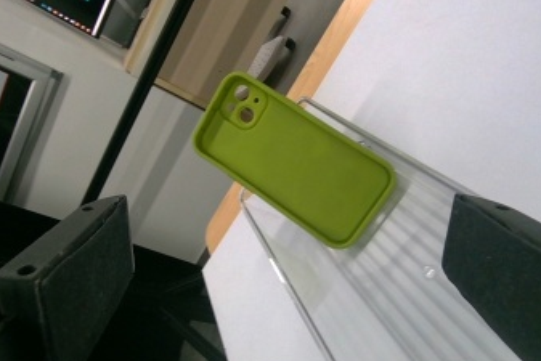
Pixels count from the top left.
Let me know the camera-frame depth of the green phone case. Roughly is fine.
~27 cm

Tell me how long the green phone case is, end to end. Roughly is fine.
~15 cm

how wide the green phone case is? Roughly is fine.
~7 cm

